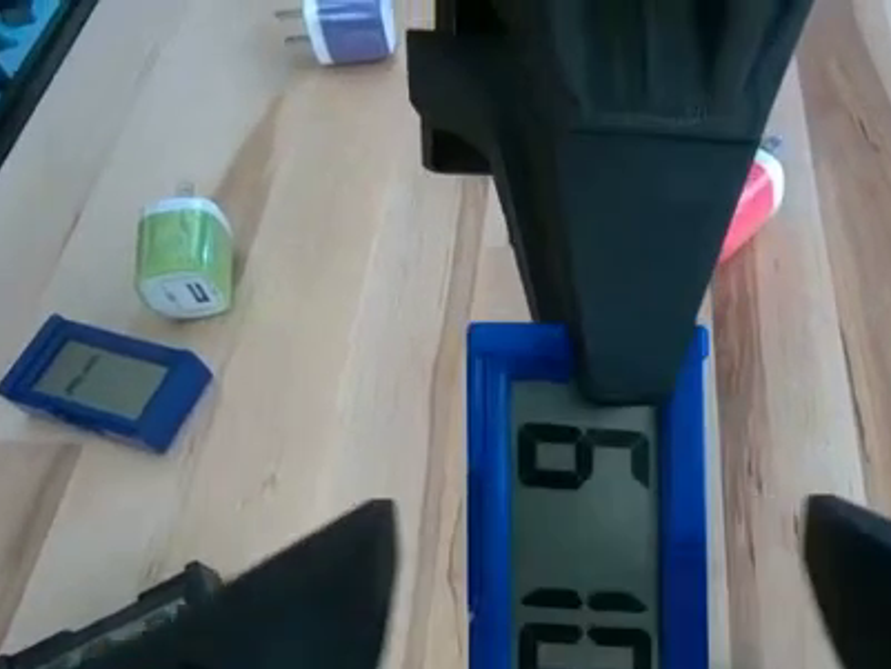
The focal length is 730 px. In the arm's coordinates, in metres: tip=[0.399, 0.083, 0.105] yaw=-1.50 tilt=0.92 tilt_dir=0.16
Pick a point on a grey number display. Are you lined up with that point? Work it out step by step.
Grey number display: pixel (587, 554)
Spot straight below the gripper: (618, 521)
Offset right in the image ~ -0.005 m
Offset up in the image ~ -0.010 m
Image right, in the arm's axes = (cos(yaw), sin(yaw)) = (cos(-1.50), sin(-1.50)) = (0.071, -0.997)
Image up, in the arm's axes = (-sin(yaw), cos(yaw)) = (0.997, 0.071)
Move = offset right * image right + offset up * image up = -0.005 * (0.071, -0.997) + (-0.010) * (0.997, 0.071) = (-0.010, 0.004) m
Target = tip + move = (0.399, 0.083) + (-0.010, 0.004) = (0.389, 0.087) m
Length of the move = sqrt((-0.010)**2 + 0.004**2) = 0.011 m
Lined up (within 0.02 m)? 0.011 < 0.02, so yes
